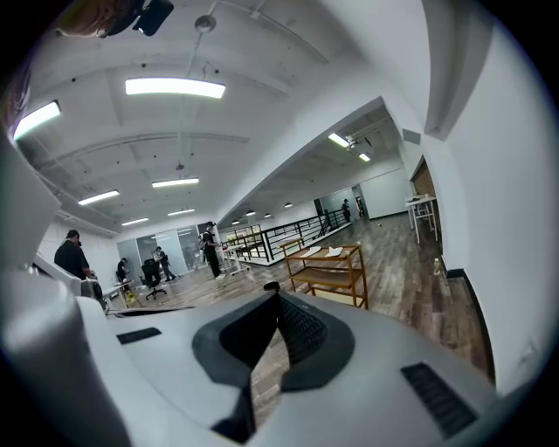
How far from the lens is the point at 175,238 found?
5117 millimetres

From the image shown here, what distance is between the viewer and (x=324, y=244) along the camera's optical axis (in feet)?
13.75

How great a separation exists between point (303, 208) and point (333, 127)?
465.9 cm

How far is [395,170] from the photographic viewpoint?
161.28 inches

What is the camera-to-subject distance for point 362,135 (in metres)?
2.76

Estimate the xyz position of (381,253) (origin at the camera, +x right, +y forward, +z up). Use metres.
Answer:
(1.907, 2.053, -0.498)

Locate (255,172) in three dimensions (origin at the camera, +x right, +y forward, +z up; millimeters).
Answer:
(-565, 3122, 1357)

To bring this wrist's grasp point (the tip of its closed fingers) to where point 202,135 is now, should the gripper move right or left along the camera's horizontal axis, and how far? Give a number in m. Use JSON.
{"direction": "left", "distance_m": 1.625}

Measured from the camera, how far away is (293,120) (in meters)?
1.92

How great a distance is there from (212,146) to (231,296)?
359.9 centimetres

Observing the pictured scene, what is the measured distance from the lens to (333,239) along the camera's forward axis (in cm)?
452.0

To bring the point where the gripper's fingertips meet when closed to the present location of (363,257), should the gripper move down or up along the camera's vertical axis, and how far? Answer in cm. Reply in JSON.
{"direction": "down", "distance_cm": 53.3}

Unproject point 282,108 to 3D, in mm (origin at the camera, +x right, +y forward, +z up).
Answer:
(83, 1989, 2223)

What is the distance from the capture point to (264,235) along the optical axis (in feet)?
12.33

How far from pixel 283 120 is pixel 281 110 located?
21.7cm

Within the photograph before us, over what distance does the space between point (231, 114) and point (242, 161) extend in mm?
1454

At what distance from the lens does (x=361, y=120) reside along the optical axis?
2623 millimetres

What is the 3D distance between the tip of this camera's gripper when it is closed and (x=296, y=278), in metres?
1.24

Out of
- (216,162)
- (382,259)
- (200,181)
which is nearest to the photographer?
(382,259)

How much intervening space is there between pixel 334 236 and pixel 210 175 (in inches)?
210.04

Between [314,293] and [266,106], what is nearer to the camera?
[314,293]

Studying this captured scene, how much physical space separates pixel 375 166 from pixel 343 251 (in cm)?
595.2

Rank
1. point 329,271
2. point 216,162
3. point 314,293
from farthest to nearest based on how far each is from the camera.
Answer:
point 216,162
point 314,293
point 329,271

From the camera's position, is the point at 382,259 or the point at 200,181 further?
the point at 200,181

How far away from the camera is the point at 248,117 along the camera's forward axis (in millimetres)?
2285

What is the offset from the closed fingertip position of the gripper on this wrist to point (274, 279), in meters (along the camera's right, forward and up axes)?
(-0.061, 2.401, -1.000)

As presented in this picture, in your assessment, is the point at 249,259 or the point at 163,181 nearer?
the point at 163,181
